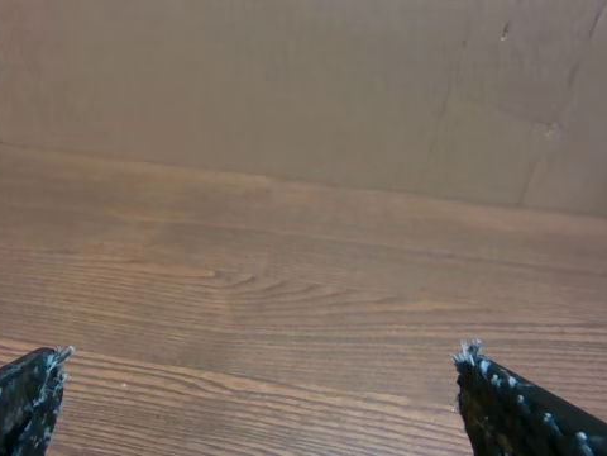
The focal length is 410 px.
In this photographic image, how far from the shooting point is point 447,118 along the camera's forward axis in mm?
578

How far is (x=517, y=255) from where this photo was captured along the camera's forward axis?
1.641 ft

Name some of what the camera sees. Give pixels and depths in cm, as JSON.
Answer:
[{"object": "cardboard wall", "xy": [240, 76], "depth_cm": 56.0}]

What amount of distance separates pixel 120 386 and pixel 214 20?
1.506 feet

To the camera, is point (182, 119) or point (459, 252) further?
point (182, 119)

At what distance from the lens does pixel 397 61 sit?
546 millimetres

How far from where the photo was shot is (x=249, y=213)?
20.20 inches

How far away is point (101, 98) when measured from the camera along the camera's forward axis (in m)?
0.580

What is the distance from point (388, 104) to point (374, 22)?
0.346 ft

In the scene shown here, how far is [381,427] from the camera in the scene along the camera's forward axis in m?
0.276

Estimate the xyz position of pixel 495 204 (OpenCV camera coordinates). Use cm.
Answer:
(27.8, -3.4, 62.4)

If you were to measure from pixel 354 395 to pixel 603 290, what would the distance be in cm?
32.6

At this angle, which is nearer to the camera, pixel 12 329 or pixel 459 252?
pixel 12 329

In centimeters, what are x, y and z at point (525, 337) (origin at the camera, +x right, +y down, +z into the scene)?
(19.3, 9.6, 37.5)

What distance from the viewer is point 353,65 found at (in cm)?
55.0

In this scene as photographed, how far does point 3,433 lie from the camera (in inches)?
2.80

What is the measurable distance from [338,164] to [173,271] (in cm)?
31.5

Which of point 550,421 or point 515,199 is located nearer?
point 550,421
